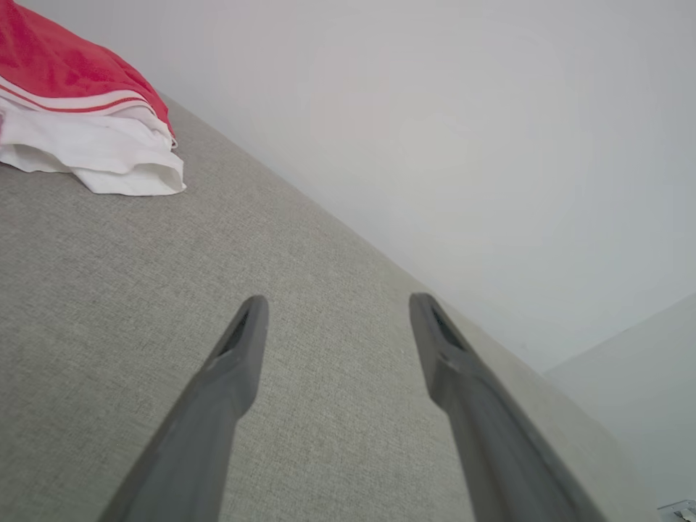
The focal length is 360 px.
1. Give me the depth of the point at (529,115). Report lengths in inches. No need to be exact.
From the viewpoint of this photo, the point at (529,115) is 19 inches away.
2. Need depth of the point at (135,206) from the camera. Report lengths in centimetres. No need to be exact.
The distance between the lens and the point at (135,206) is 25 centimetres.
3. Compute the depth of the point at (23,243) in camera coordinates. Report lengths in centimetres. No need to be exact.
Seen from the camera, the point at (23,243) lies at a depth of 18 centimetres.
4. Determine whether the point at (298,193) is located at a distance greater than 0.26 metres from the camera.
yes
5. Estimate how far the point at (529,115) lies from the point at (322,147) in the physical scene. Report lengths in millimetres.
As the crow flies, the point at (322,147) to the point at (529,115) is 295 millimetres.
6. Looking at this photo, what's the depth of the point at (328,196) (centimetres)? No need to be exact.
Along the camera's viewing axis, the point at (328,196) is 57 centimetres out.
